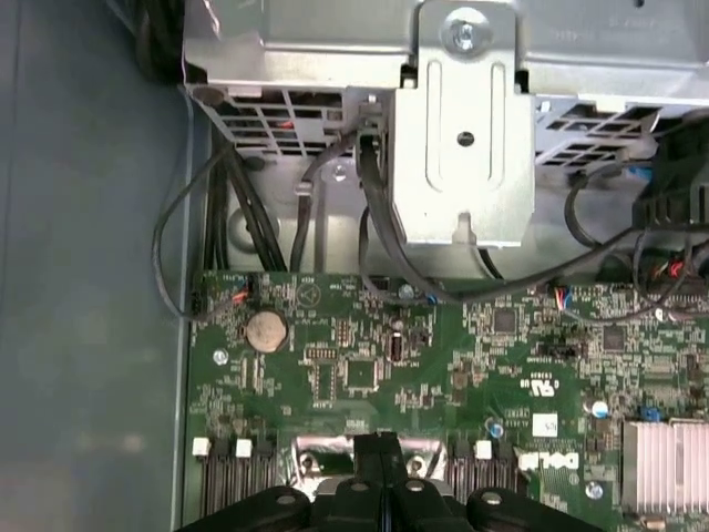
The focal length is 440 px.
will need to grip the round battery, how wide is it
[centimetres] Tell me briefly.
roughly 2.1 centimeters
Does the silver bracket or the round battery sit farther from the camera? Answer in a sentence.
My answer is the round battery.
